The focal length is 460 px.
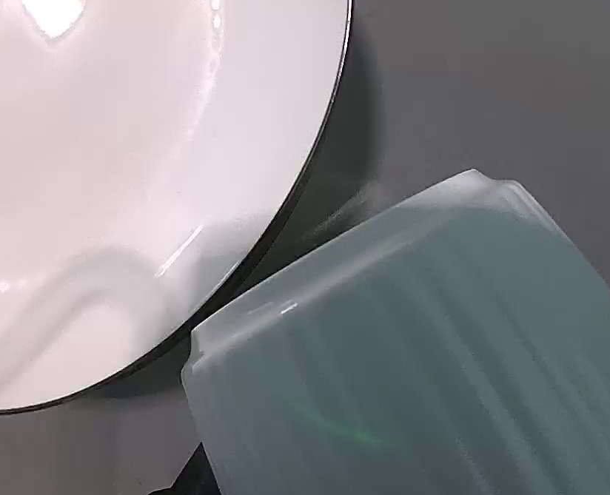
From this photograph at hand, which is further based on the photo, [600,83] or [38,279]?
[600,83]

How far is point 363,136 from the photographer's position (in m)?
0.14

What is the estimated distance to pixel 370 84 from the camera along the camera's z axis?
0.438 ft

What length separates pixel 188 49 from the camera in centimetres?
12.0

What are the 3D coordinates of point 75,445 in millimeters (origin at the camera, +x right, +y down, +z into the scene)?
(-81, 63, 129)

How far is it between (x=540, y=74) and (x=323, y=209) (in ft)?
0.31

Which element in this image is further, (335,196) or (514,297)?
(335,196)

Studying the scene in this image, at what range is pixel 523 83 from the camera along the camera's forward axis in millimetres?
141

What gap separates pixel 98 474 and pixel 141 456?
0.74 inches

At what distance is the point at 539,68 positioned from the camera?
5.54 inches

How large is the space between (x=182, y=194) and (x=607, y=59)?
16.9 cm

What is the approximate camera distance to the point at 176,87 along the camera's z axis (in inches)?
4.75

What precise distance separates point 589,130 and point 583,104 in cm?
1.1

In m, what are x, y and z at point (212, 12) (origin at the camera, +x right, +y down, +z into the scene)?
(-0.029, -0.070, 0.120)

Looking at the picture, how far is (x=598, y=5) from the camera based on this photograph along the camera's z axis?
14.2cm

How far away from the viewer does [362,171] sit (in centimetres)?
13.6

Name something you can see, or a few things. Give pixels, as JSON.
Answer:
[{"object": "ribbed bowl", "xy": [426, 421]}]
